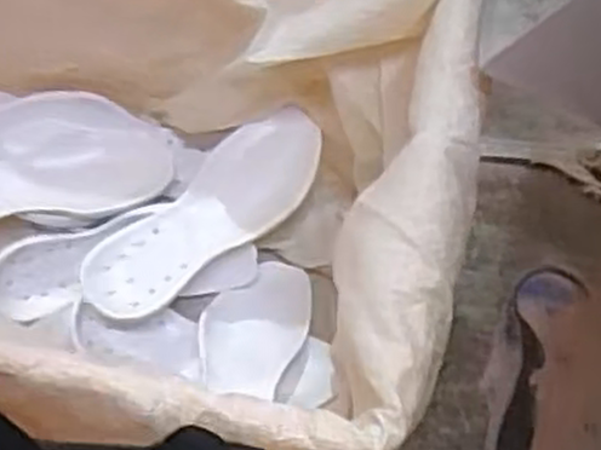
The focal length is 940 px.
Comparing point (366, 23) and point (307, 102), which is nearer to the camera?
point (366, 23)

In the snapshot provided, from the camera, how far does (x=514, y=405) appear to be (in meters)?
1.057

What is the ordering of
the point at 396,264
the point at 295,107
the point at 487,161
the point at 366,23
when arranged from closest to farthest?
the point at 396,264
the point at 366,23
the point at 295,107
the point at 487,161

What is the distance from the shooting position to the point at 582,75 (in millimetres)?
697

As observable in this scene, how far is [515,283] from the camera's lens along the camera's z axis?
1.141m

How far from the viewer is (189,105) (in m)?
1.074

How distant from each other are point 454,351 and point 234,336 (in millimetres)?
260

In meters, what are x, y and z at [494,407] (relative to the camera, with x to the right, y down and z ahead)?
(0.214, 0.202, 1.064)

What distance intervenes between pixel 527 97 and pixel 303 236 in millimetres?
372

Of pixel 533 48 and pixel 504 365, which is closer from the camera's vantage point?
pixel 533 48

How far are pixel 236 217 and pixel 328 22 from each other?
24.7cm

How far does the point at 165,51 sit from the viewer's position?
1005mm

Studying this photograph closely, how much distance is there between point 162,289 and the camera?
99.0cm

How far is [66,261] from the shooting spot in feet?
3.407

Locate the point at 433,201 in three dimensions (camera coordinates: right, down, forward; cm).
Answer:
(9.7, -1.8, 70.5)

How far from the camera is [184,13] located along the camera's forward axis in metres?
0.935

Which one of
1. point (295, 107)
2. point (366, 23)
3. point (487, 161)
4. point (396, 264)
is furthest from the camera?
point (487, 161)

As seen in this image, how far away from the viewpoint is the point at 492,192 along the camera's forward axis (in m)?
1.205

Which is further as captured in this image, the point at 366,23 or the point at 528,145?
the point at 528,145

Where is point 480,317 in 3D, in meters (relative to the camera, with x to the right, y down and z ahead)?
(0.210, 0.108, 1.126)

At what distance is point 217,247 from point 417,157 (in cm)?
32.3

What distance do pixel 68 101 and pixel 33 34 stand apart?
3.66 inches

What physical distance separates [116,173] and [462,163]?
1.521 feet
